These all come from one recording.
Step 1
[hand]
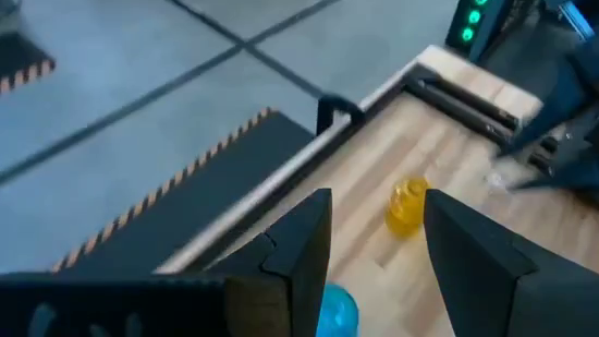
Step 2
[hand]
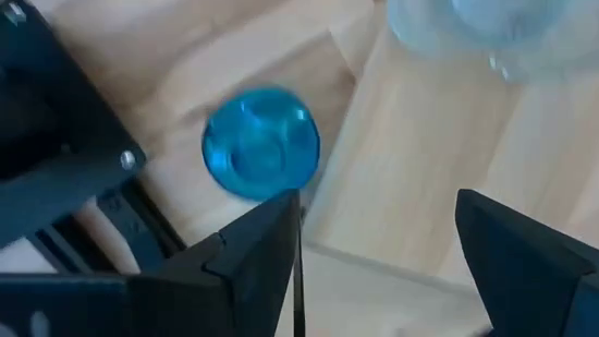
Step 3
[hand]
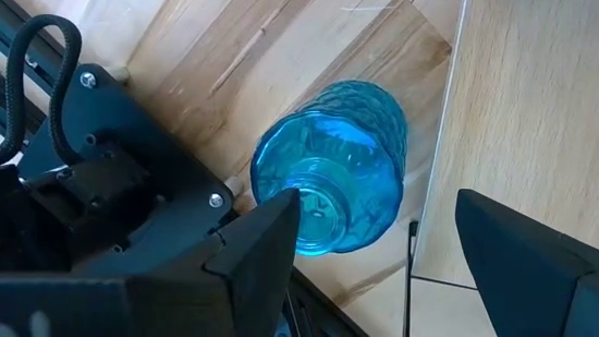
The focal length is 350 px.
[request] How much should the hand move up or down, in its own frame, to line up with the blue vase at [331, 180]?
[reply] Up 0.003 metres
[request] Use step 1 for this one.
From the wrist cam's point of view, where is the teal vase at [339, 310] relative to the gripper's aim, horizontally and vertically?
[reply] Left 0.023 metres / down 0.235 metres
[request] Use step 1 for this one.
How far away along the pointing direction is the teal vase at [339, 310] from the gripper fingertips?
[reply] 0.191 metres
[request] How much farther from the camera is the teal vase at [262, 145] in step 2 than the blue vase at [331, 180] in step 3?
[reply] 0.057 metres
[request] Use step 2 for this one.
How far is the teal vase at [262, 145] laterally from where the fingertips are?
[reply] Left 0.055 metres
